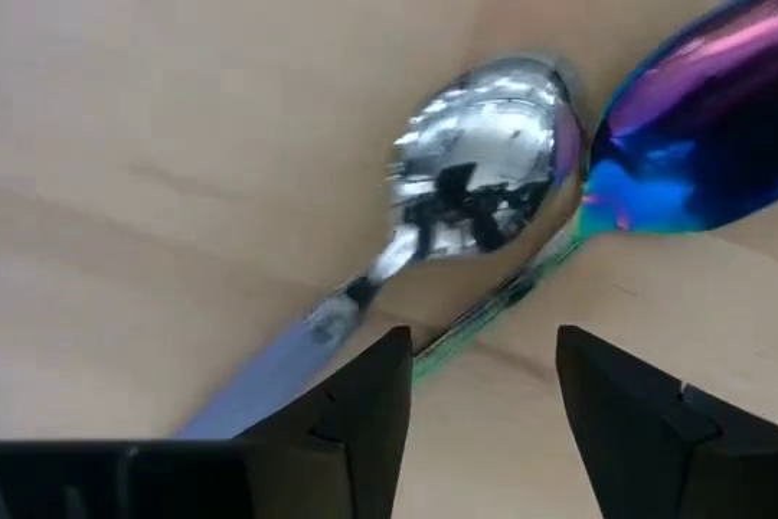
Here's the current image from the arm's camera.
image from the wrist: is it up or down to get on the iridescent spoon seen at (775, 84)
Up.
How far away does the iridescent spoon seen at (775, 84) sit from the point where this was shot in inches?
4 in.
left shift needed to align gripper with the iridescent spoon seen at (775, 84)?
Nope.
